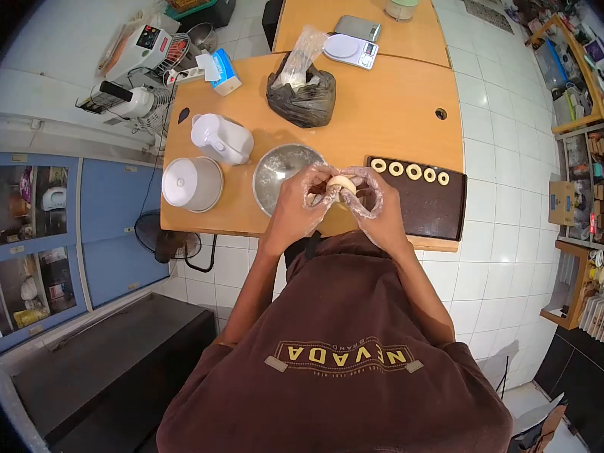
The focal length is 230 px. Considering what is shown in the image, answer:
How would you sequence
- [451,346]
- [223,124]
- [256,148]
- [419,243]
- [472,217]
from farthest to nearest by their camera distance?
[472,217] → [256,148] → [419,243] → [223,124] → [451,346]

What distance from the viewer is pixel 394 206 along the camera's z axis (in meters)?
0.331

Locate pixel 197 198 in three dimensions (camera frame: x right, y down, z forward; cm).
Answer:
(-40.4, -10.8, 82.8)

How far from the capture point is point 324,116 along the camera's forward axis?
2.262ft

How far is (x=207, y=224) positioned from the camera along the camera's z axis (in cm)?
86.5

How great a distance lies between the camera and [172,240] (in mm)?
1388

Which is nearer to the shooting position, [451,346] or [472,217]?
[451,346]

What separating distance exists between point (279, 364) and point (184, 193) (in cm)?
67.7

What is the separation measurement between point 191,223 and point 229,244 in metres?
0.711

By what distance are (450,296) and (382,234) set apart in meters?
1.455

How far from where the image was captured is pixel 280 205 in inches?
13.68

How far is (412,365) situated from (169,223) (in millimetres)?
982

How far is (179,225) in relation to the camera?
87.5 centimetres

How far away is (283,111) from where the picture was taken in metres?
0.714

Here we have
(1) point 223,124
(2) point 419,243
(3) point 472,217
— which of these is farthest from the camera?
(3) point 472,217

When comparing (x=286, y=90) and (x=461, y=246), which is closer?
(x=286, y=90)

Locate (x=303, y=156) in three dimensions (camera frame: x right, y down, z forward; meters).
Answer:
(0.005, -0.223, 0.722)

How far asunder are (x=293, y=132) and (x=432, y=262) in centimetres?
122.9

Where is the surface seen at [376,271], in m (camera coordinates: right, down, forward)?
(0.130, 0.079, 0.387)

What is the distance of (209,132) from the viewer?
1.939 feet

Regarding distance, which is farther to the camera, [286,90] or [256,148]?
[256,148]

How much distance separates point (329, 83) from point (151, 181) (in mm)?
1163

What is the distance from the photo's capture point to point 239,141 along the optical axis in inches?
27.42
